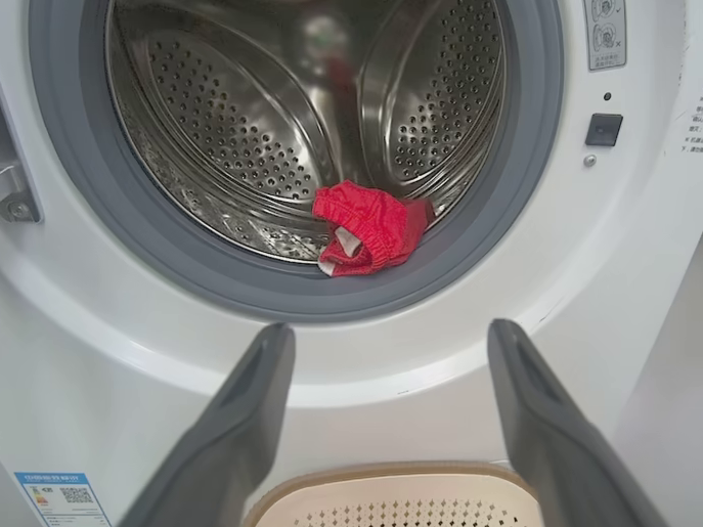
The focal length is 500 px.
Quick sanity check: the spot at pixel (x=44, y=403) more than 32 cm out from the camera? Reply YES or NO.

YES

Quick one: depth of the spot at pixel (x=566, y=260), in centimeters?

37.5

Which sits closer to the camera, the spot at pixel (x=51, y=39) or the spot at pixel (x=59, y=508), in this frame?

spot at pixel (x=51, y=39)

